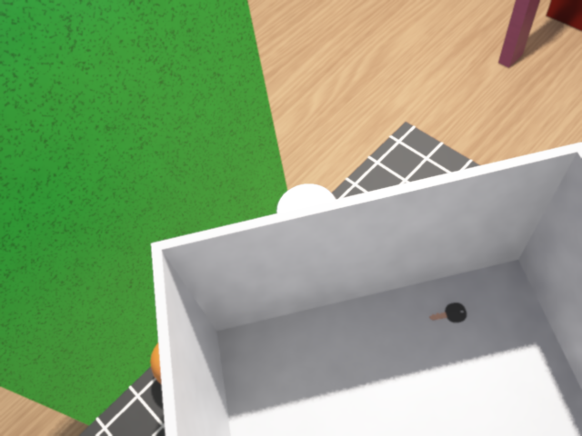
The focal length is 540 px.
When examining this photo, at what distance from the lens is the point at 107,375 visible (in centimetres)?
126.9

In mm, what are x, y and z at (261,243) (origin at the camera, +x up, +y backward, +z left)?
(-24, -510, 28)

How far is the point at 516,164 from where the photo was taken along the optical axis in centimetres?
48.5

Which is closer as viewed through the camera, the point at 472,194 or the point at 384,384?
the point at 472,194

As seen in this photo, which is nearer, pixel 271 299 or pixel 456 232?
pixel 456 232

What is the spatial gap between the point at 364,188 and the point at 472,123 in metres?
1.09

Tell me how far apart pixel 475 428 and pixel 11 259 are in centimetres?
71.6

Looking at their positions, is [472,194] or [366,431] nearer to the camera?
[472,194]

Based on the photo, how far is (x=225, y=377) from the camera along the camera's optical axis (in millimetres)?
635

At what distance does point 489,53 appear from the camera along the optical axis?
184.9cm

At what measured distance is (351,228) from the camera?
52.0cm

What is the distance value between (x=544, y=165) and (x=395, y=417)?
0.31 metres

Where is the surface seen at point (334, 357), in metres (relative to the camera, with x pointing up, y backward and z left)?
(-0.163, -0.633, -0.051)

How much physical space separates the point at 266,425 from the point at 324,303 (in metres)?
0.15

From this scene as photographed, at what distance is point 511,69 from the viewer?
180.0 centimetres

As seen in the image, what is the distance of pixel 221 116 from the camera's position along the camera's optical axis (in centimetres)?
103.7

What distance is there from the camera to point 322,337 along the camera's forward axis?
0.65m
